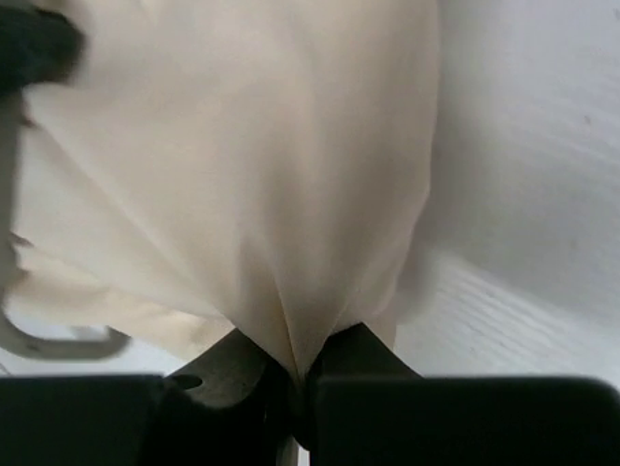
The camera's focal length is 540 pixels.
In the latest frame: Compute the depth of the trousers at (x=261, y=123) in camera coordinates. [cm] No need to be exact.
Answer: 18
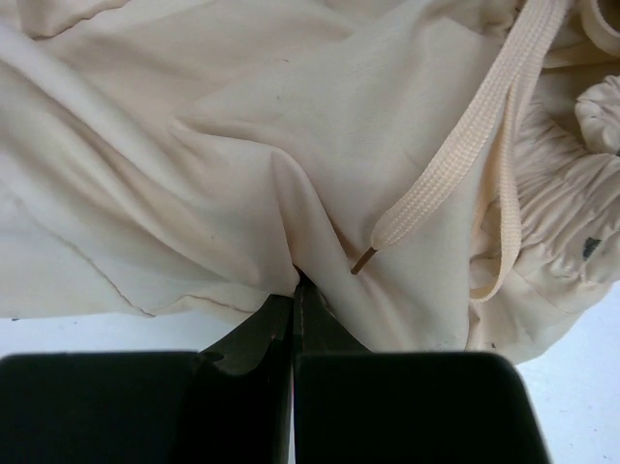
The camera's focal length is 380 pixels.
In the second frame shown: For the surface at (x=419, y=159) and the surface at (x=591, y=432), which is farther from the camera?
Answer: surface at (x=591, y=432)
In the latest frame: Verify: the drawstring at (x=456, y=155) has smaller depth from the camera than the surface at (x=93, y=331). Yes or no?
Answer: yes
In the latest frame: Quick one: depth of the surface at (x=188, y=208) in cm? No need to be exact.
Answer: 13
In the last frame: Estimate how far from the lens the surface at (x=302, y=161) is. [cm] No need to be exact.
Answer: 13
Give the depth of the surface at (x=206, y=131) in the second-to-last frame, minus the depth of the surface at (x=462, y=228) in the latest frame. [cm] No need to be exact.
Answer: 7
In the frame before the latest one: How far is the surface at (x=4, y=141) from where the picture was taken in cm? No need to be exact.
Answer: 24
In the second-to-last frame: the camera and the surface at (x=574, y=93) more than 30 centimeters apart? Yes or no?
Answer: no
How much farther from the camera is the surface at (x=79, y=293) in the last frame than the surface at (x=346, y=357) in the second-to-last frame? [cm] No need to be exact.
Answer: 8
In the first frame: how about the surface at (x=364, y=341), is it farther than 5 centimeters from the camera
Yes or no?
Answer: yes
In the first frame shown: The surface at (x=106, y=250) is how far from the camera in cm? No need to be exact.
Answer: 22
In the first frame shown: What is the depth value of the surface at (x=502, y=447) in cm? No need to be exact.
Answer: 3
